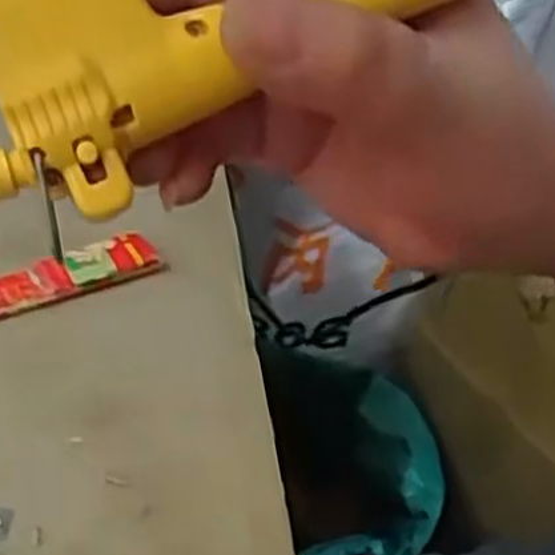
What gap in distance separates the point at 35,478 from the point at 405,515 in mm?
510

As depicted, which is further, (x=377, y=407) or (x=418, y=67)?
(x=377, y=407)

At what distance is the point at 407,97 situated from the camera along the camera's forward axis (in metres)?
0.202

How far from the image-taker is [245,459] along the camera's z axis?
1.120 ft

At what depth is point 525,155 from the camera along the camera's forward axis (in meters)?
0.227

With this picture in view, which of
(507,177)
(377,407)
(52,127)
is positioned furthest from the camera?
(377,407)

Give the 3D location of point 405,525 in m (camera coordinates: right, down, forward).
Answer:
(0.100, 0.193, 0.761)

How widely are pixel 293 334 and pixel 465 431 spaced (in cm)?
17.4

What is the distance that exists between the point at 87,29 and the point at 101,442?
178mm

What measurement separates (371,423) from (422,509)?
0.090m

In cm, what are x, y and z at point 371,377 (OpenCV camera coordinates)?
(8.0, 8.6, 84.1)

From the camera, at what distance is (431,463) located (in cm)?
79.2

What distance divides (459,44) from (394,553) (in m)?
0.599

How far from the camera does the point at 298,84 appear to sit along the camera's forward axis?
0.634ft

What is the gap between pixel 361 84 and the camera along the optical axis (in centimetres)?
19.6

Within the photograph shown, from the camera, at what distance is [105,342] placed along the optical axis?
38.4 centimetres

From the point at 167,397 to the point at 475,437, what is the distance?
1.800 ft

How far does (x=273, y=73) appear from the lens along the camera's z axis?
7.48 inches

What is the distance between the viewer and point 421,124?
0.206 metres

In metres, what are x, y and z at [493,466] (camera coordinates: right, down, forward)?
(0.190, 0.167, 0.870)

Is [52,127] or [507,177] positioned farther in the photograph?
[507,177]

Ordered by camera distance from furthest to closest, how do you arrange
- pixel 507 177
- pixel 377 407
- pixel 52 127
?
pixel 377 407 → pixel 507 177 → pixel 52 127
